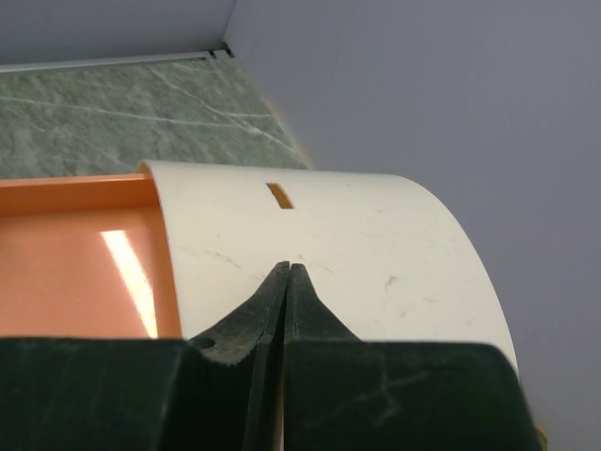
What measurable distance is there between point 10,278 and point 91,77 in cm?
36.8

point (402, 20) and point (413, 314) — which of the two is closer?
point (413, 314)

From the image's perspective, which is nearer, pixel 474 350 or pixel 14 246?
pixel 474 350

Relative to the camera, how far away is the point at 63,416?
0.030m

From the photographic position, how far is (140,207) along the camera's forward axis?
0.717 feet

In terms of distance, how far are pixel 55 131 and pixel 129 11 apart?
0.640 feet

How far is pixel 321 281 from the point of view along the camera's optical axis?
0.528 feet

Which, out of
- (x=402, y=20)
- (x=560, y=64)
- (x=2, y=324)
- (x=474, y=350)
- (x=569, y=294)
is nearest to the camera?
(x=474, y=350)

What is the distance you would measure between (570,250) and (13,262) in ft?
1.299

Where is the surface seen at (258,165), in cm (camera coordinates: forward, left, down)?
(50.6, 5.4, -7.8)

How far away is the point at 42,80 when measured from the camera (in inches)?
17.22

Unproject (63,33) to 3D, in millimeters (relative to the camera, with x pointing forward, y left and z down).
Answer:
(468, 287, -233)

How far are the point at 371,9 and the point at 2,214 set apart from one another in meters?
0.381

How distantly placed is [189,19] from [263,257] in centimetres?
52.4

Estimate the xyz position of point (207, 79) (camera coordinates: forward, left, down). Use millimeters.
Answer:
(542, 131, -204)

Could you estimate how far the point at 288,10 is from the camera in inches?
19.55

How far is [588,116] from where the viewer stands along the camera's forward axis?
29.1 centimetres

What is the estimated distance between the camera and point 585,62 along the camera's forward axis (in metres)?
0.283

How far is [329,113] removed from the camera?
1.619 feet

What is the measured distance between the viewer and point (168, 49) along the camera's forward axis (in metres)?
0.573

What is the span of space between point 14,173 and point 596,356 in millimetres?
567

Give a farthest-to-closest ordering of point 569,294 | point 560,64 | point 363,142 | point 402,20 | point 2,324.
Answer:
1. point 363,142
2. point 402,20
3. point 569,294
4. point 560,64
5. point 2,324

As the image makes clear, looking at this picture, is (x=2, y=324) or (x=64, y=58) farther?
(x=64, y=58)
